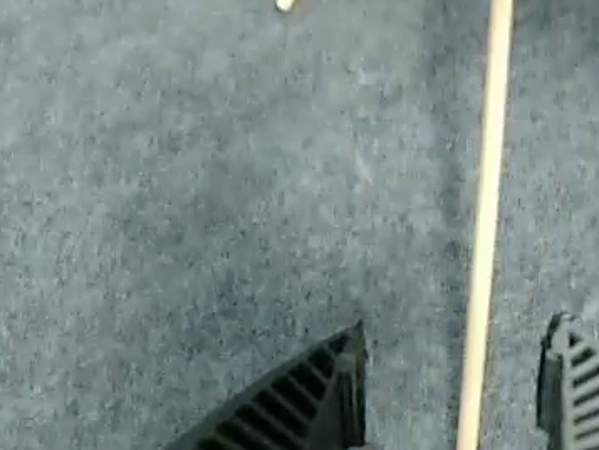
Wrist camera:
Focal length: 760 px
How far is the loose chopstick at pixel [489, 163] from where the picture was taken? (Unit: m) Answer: 0.216 m
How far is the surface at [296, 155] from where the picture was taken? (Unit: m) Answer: 0.258 m
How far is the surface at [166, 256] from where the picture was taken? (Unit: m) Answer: 0.277 m
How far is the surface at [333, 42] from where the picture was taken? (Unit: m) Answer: 0.261 m
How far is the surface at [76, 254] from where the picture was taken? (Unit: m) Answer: 0.300 m
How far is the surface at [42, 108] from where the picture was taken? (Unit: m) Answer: 0.330 m
